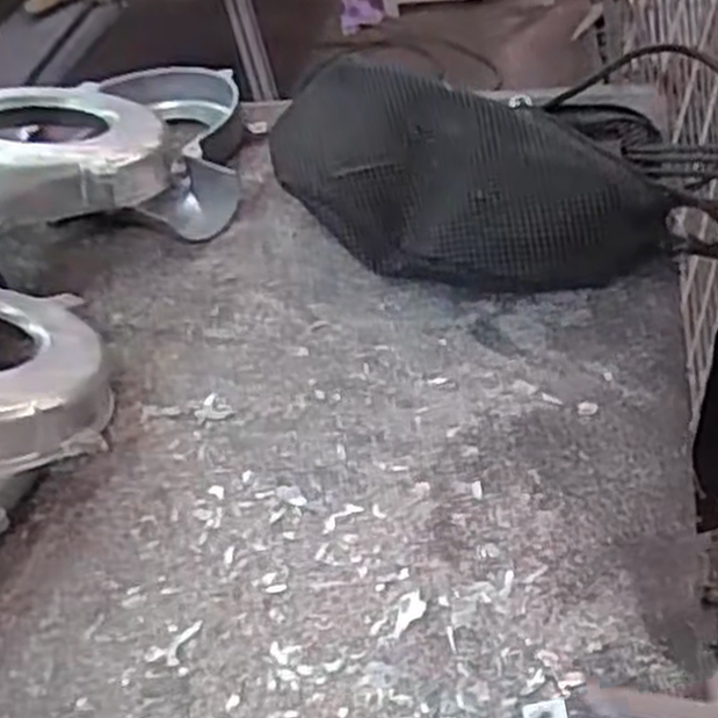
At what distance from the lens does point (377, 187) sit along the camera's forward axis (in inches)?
21.96

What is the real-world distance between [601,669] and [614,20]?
77.45 inches

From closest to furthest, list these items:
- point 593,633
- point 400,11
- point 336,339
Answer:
1. point 593,633
2. point 336,339
3. point 400,11

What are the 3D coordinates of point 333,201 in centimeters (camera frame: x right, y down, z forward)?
(-1.2, -9.2, 56.3)

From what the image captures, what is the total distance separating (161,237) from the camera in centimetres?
63.1

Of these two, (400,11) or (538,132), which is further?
(400,11)

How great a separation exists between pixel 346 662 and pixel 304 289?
0.255m

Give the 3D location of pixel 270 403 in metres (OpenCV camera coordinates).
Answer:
(-0.043, 0.024, 0.499)

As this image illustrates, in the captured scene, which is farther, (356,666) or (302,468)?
(302,468)

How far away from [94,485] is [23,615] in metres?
0.074

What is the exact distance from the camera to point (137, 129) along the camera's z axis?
25.69 inches

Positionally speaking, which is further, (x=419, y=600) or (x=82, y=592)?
(x=82, y=592)

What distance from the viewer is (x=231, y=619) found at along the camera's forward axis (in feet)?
1.316

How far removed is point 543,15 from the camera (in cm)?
243.2

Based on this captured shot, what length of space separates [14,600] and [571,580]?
24.6 centimetres

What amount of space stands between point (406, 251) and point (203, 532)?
19.7 centimetres

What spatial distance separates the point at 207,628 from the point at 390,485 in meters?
0.103

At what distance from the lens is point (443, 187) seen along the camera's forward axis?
0.536m

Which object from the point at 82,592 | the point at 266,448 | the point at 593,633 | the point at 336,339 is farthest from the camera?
the point at 336,339

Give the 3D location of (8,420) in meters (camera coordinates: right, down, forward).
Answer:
(-0.152, 0.029, 0.441)

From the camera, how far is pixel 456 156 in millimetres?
550

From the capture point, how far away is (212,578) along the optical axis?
1.379 ft

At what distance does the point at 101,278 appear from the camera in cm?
61.4
